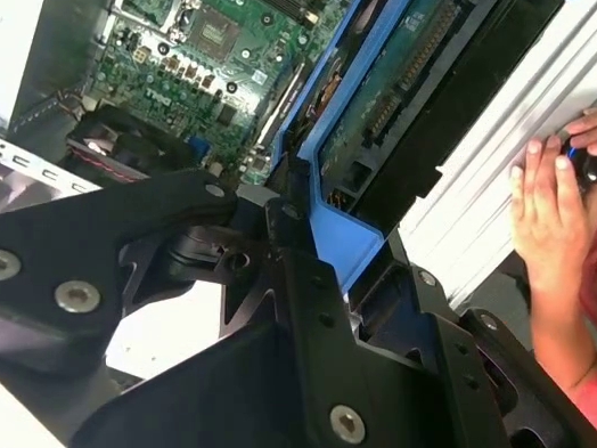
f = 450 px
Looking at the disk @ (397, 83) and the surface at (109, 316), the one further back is the disk @ (397, 83).
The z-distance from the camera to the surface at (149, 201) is 10 cm.
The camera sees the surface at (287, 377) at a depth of 7 cm.
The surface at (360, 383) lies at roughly 7 cm from the camera.
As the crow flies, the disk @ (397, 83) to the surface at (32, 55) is 30 cm.
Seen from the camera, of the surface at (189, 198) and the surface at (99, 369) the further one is the surface at (189, 198).
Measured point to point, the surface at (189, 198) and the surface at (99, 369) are 5 cm apart.
